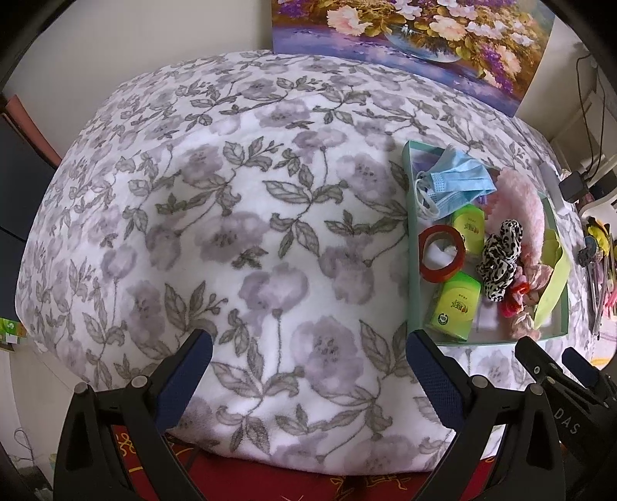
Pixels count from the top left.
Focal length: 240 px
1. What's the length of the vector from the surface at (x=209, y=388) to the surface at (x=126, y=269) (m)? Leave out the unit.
0.173
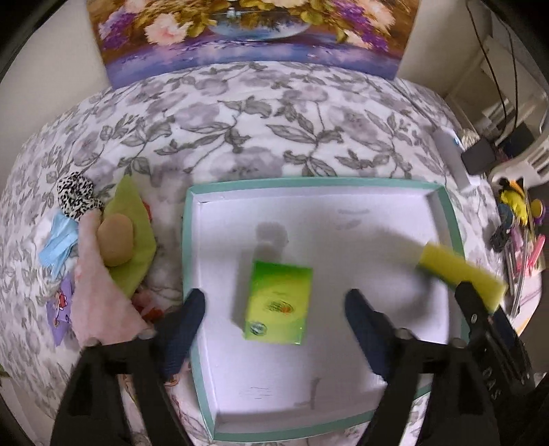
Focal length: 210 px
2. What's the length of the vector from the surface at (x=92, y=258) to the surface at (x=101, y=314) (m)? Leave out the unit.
0.047
